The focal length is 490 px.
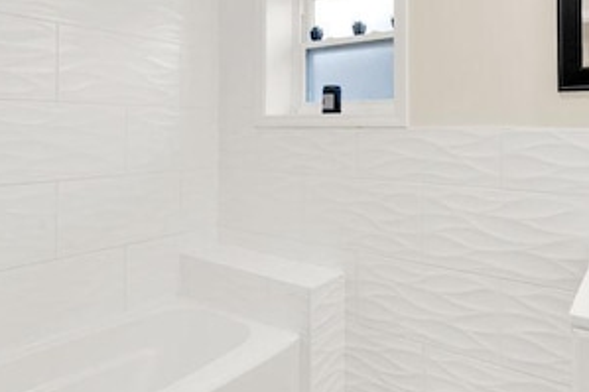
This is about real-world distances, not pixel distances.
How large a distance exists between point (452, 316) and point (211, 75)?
1701 millimetres

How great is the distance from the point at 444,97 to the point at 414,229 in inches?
21.6

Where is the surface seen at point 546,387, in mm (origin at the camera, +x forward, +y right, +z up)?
(1796, 883, -643)

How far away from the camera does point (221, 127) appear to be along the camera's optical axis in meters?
2.74

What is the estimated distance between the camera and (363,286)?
2.22 m

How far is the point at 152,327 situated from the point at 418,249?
4.16ft

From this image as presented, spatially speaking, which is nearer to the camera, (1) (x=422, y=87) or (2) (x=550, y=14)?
(2) (x=550, y=14)

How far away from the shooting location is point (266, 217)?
8.41 feet

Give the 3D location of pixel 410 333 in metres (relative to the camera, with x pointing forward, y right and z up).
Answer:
(2.11, 0.48, -0.54)

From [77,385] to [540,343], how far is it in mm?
1772

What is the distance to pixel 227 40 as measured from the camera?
2643 mm

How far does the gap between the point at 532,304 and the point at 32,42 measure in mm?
2125

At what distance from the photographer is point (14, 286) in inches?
79.9

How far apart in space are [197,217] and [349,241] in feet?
2.89

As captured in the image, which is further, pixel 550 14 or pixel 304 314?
pixel 304 314

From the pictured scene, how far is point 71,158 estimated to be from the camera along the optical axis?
7.00 feet

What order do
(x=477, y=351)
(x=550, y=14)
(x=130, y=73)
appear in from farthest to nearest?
1. (x=130, y=73)
2. (x=477, y=351)
3. (x=550, y=14)

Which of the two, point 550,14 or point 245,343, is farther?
point 245,343

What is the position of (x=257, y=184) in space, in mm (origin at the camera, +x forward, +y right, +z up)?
(2591, -184, 83)

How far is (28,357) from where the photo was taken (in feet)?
6.66

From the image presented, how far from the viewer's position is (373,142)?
211cm

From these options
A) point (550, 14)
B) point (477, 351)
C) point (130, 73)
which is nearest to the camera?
point (550, 14)

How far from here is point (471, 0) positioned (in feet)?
5.85
